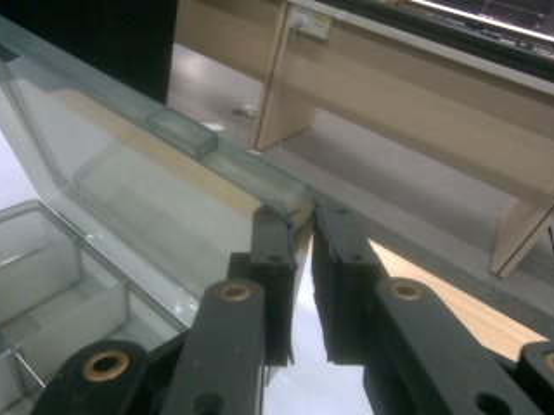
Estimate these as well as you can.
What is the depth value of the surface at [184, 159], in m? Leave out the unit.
0.130
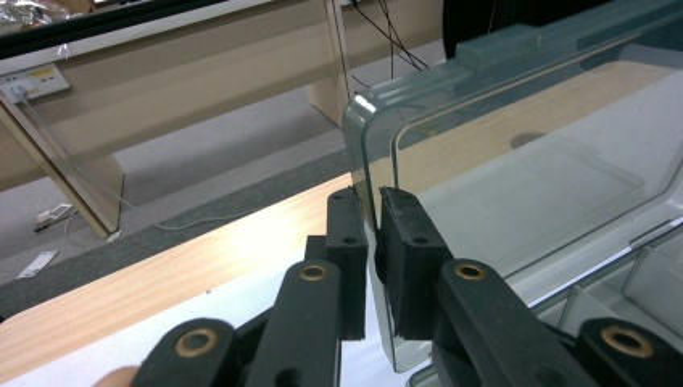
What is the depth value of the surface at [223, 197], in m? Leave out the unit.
1.555
